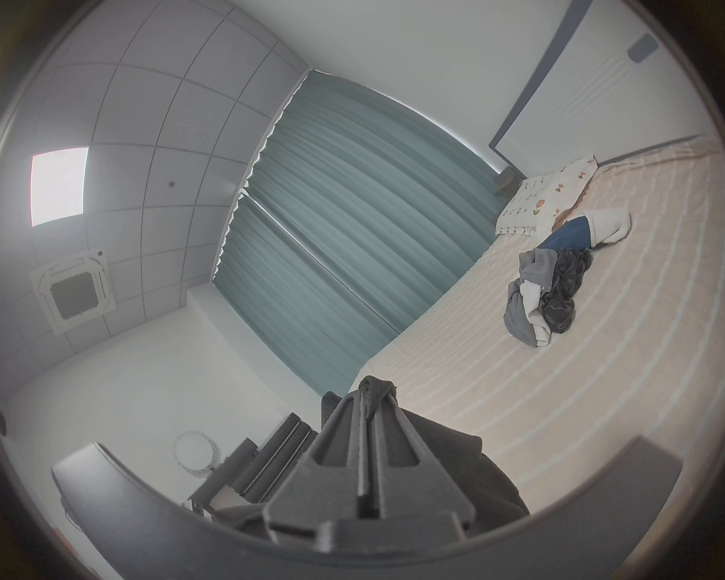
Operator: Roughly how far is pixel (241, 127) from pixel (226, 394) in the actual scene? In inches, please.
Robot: Approximately 126.8 inches.
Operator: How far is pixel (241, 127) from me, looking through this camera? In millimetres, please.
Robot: Approximately 1467 millimetres.
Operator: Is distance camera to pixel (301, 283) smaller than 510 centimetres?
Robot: Yes.
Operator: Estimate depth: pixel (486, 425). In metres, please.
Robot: Approximately 0.338 metres.
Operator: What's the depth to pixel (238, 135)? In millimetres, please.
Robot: Approximately 1522 millimetres.
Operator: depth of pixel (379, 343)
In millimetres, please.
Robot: Approximately 2068 millimetres.
